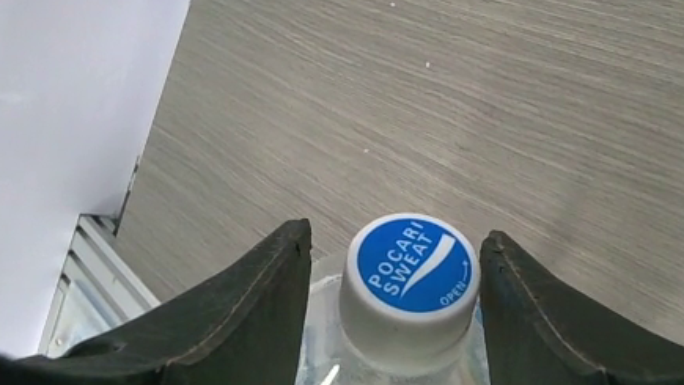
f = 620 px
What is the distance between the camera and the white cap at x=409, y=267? Approximately 5.2 inches
